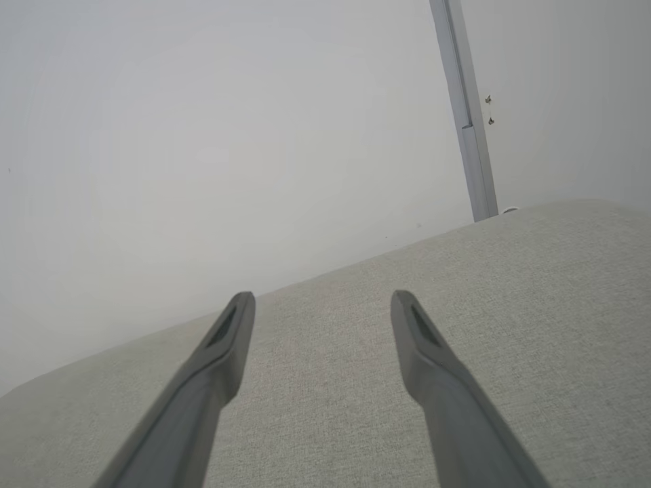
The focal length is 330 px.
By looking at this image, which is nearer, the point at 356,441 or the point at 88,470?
the point at 356,441

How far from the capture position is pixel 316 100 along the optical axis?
1.891ft

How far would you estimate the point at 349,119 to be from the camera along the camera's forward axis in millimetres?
589

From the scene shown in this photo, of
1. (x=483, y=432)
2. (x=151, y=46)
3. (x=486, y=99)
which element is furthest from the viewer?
(x=486, y=99)

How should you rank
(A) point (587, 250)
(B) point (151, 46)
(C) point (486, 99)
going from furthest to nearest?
(C) point (486, 99)
(B) point (151, 46)
(A) point (587, 250)

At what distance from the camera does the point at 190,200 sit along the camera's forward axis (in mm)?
629

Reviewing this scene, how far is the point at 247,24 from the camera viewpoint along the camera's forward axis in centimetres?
53.6

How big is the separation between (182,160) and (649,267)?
64.8 cm

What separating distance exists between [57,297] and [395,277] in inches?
28.79

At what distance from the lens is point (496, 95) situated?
0.644 meters

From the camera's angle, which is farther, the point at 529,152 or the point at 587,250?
the point at 529,152

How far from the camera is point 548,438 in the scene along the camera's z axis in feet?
0.627

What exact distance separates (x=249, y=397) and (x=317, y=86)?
48.7 centimetres

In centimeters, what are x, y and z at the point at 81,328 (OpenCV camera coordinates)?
(-55.6, 19.1, 72.5)

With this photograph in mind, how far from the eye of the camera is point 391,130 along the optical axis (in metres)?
0.596

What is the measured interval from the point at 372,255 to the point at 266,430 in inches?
18.21

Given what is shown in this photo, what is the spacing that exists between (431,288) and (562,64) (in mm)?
559

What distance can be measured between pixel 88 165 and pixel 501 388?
70.9 centimetres

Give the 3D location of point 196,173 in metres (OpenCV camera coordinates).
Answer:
(-0.234, -0.128, 0.612)

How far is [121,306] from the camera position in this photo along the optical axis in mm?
706

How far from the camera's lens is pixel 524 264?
0.346m

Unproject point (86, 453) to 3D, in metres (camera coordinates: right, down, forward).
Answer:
(-0.244, 0.213, 0.311)

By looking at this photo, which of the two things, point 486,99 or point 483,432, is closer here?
point 483,432
